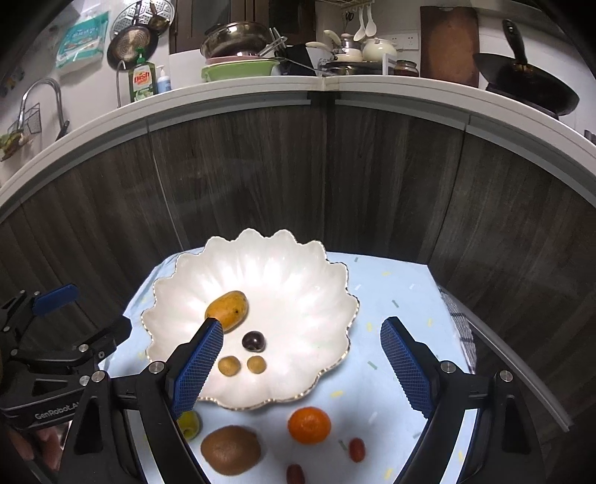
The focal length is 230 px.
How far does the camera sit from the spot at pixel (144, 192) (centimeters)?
40.6 cm
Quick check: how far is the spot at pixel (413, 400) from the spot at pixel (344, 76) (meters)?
0.558 m
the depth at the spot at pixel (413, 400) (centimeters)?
6.9 cm
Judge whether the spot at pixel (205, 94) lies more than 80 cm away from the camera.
No
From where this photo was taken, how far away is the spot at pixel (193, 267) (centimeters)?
34.0 cm
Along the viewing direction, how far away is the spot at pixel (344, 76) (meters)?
0.386 m
